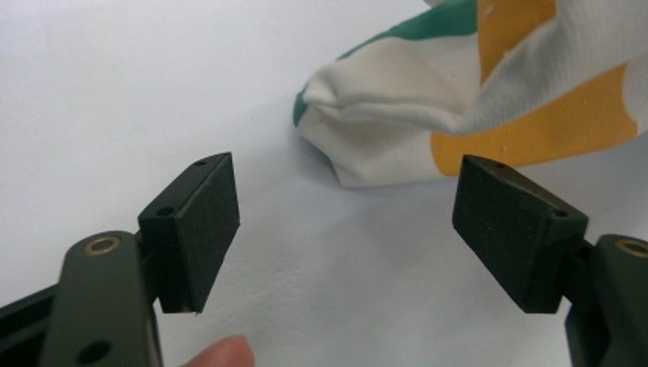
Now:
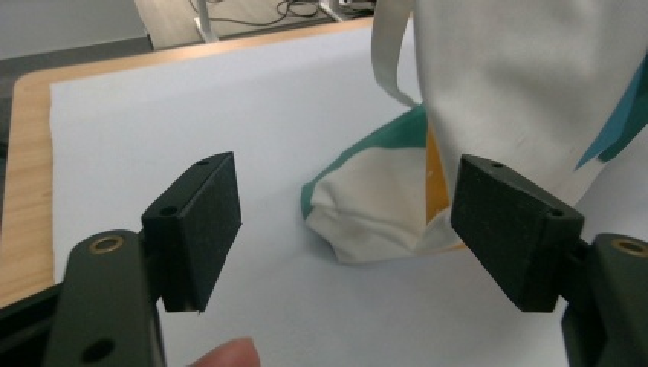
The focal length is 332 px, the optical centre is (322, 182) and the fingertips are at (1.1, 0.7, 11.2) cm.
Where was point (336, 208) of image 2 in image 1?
[338, 102]
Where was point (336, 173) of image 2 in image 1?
[341, 62]
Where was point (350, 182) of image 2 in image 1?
[359, 66]
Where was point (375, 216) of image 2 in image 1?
[392, 96]
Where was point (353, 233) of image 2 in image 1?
[361, 140]
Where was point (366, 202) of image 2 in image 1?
[379, 81]
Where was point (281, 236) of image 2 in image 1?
[270, 153]
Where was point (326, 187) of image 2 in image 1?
[324, 77]
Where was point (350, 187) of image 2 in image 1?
[358, 69]
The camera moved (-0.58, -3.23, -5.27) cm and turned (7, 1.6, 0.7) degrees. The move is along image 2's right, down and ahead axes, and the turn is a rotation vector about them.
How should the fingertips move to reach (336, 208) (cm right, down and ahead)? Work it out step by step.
Match in image 1: (338, 102)
Lens distortion: small
With the camera's turn undone = (338, 102) rotated by (-7, -1.6, -0.7) degrees = (328, 144)
Parallax in y = 144 - 208 = -64 px
Pixels from centre = 144 - 182 = -38 px
Depth = (focal length × move down - pixels from centre × move ahead) / parallax = (332 × (-3.23) - (-38) × (-5.27)) / (-64) = (-1072.36 - 200.26) / (-64) = -1272.62 / (-64) = 19.9 cm
Right of the camera = (x - centre x) × depth / focal length = (336 - 322) × 19.9 / 332 = 0.8 cm
Down from the camera = (y - centre y) × depth / focal length = (208 - 182) × 19.9 / 332 = 1.6 cm
Offset = (right, down, depth) - fingertips = (0.8, 1.6, 19.9) - (1.1, 0.7, 11.2) = (-0.3, 0.9, 8.7) cm
Is that point where the fingertips would close? no
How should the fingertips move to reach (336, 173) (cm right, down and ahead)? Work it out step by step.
Match in image 1: (341, 62)
Lens distortion: small
With the camera's turn undone = (341, 62) rotated by (-7, -1.6, -0.7) degrees = (330, 106)
Parallax in y = 106 - 173 = -67 px
Pixels from centre = 106 - 182 = -76 px
Depth = (focal length × move down - pixels from centre × move ahead) / parallax = (332 × (-3.23) - (-76) × (-5.27)) / (-67) = (-1072.36 - 400.52) / (-67) = -1472.88 / (-67) = 22.0 cm
Right of the camera = (x - centre x) × depth / focal length = (336 - 322) × 22.0 / 332 = 0.9 cm
Down from the camera = (y - centre y) × depth / focal length = (173 - 182) × 22.0 / 332 = -0.6 cm
Offset = (right, down, depth) - fingertips = (0.9, -0.6, 22.0) - (1.1, 0.7, 11.2) = (-0.2, -1.3, 10.8) cm
Is that point where the fingertips would close? no
